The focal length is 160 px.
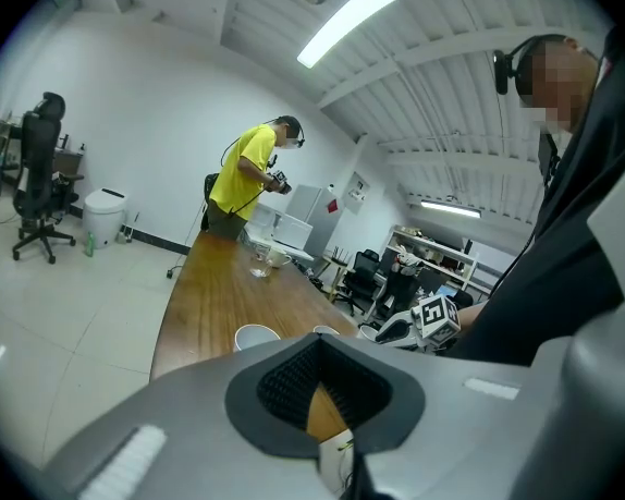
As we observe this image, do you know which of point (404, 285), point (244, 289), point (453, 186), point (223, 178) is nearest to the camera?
point (244, 289)

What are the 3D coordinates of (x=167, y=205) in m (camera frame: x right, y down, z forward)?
(-1.775, -0.546, 1.606)

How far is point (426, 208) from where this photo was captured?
3565 millimetres

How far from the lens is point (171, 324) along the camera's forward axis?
0.244 metres

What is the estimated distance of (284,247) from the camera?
54.73 inches

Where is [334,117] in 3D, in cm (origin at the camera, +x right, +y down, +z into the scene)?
(34.3, -213.9, 220.9)

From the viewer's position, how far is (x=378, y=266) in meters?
3.000

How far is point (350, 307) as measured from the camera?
2.777 m

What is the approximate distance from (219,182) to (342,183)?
1980 mm

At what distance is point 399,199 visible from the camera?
3.473m

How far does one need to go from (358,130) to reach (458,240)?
3.549 metres

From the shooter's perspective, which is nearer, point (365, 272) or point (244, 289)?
point (244, 289)

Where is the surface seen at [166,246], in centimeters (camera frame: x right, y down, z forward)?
(-190.7, -4.6, 174.6)

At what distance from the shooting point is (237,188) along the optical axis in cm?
100.2

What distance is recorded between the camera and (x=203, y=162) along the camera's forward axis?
5.436ft

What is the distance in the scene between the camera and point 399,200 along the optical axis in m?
3.475

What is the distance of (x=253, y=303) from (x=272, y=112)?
2423mm

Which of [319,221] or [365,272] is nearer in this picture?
[319,221]

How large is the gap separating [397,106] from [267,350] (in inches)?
102.91

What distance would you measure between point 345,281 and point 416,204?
8.912ft

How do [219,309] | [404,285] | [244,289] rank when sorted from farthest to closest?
[404,285], [244,289], [219,309]

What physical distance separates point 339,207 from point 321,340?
2140 mm

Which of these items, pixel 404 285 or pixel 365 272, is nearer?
pixel 404 285
